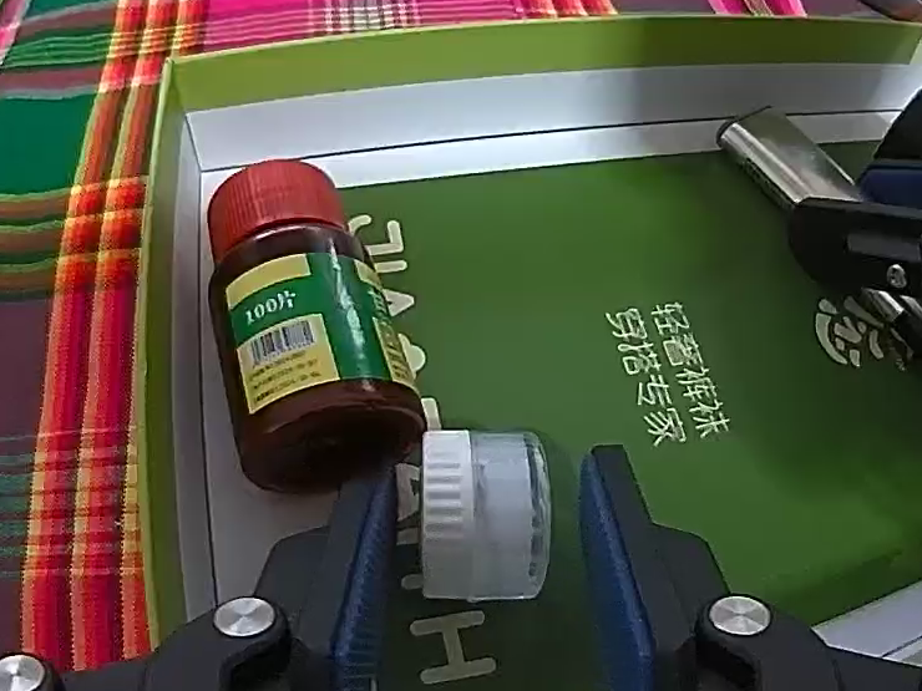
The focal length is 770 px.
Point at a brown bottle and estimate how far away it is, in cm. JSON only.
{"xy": [313, 361], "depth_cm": 11.2}
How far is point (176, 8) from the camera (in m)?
0.217
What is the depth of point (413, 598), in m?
0.121
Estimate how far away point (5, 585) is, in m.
0.114
